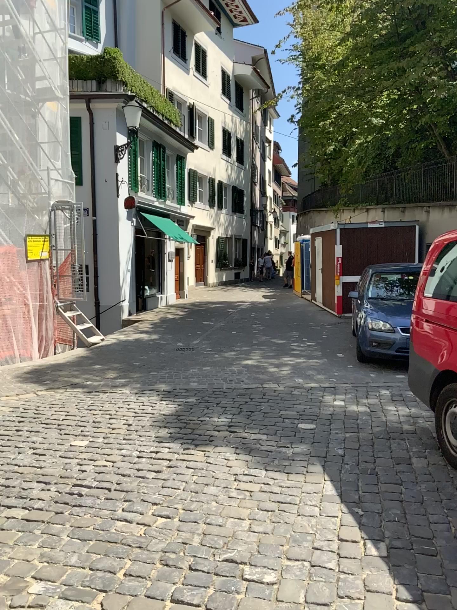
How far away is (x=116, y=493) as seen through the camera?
3375 mm

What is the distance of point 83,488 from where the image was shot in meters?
3.44

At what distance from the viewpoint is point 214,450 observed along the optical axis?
13.8 ft

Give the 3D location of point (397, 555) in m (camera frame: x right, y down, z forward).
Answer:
(0.89, 1.33, 2.68)

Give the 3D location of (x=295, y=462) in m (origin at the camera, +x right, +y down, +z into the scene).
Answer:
(0.51, 1.24, 3.99)

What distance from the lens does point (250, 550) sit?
8.98 feet

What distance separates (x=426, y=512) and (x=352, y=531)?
1.87 feet

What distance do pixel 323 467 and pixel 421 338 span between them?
1.45 meters

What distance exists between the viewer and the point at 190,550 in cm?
272

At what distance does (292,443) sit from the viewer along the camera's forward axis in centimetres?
438

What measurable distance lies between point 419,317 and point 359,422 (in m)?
1.15

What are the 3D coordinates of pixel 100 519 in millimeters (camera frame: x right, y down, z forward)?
(-767, 1280, 3014)

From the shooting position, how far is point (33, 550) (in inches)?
105

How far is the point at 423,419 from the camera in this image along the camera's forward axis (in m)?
4.90

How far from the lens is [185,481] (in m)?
3.60
